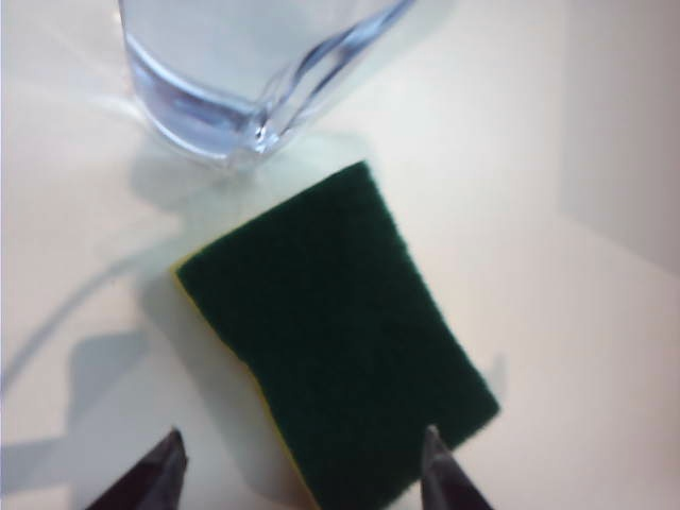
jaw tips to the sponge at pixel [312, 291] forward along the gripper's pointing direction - 5.9 cm
